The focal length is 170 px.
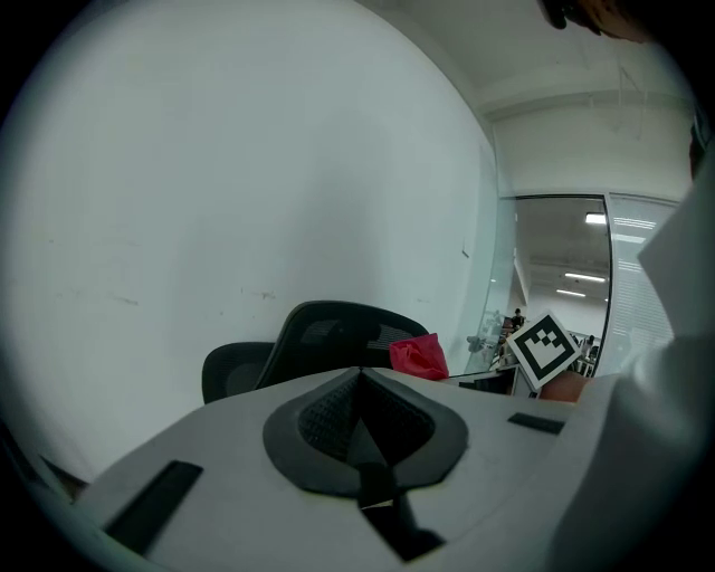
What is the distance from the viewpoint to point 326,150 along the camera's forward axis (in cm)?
32.9

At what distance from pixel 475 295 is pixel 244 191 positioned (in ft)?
3.642

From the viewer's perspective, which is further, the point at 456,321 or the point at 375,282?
the point at 456,321

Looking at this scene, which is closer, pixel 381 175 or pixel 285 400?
pixel 285 400

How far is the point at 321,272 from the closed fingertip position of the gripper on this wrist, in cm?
28.4

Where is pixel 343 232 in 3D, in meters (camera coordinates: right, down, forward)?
(-0.035, -0.123, 0.384)

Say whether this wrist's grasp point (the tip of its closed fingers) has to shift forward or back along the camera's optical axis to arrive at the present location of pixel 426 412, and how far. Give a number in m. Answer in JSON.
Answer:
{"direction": "back", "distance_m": 0.053}

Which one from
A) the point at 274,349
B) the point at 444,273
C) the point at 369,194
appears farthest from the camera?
the point at 444,273

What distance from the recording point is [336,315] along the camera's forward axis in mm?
278

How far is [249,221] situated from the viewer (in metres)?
0.273

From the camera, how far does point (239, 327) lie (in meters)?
0.284

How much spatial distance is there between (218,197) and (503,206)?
169.4 centimetres

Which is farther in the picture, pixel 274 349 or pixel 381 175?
pixel 381 175

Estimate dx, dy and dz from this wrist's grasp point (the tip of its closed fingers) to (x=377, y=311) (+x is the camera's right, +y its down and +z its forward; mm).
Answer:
(28, -3, 214)

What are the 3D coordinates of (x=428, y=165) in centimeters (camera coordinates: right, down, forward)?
(26.3, -45.0, 53.0)

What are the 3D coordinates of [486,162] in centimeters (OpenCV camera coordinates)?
(93.3, -89.8, 88.7)

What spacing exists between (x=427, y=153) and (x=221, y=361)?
857 mm

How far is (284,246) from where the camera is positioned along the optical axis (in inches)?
12.45

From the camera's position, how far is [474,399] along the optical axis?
2.36 inches

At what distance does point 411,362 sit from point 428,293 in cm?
43.2

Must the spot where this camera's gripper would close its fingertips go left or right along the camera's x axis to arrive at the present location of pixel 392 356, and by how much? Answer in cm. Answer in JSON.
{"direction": "right", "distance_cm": 3.9}

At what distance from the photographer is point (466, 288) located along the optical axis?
0.789m

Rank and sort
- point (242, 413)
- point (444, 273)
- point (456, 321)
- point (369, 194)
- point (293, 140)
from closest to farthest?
point (242, 413) → point (293, 140) → point (369, 194) → point (444, 273) → point (456, 321)

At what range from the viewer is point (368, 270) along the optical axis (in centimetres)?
43.5

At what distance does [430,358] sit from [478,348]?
0.678m

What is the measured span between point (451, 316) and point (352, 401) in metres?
0.785

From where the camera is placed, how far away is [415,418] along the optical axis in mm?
60
